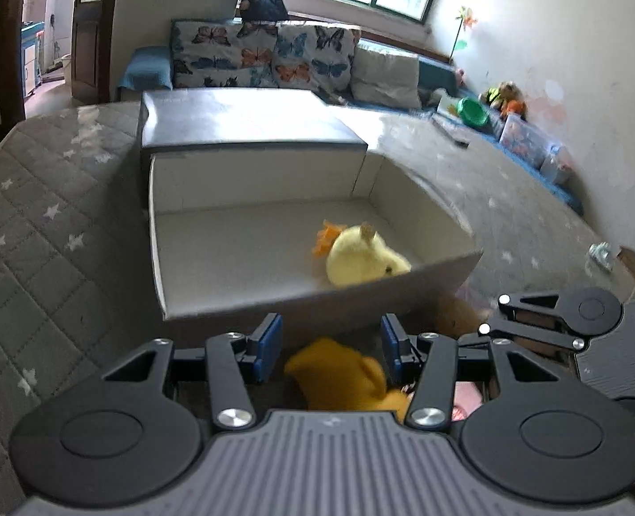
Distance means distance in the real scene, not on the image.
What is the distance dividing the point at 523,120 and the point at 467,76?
2.449 feet

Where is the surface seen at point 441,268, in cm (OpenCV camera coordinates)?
(10.3, 0.9, 26.2)

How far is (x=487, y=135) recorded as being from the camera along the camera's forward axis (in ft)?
7.007

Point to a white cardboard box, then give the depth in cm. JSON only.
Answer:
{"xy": [317, 309], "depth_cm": 21.8}

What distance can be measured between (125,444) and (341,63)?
223.5 cm

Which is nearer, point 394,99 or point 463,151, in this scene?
point 463,151

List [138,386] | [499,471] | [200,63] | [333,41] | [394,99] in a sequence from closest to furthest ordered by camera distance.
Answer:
[499,471] < [138,386] < [200,63] < [333,41] < [394,99]

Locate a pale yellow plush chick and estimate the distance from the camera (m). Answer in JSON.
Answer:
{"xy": [361, 262], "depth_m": 0.269}

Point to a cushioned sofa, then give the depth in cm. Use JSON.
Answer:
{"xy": [259, 58], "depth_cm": 163.3}

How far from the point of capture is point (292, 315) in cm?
21.0

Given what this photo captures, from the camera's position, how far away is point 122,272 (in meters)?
0.255

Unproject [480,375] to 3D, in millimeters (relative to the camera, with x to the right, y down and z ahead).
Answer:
(48, 36, 86)

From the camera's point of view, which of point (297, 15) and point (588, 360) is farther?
point (297, 15)

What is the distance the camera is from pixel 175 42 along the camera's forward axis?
4.681ft

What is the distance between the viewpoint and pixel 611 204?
1.578 m

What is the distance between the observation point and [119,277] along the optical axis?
0.822 ft

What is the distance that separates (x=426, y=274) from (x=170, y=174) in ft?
0.825

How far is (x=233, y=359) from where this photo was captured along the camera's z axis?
8.7 cm

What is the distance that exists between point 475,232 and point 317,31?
186.2cm

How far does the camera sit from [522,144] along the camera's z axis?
6.321 ft
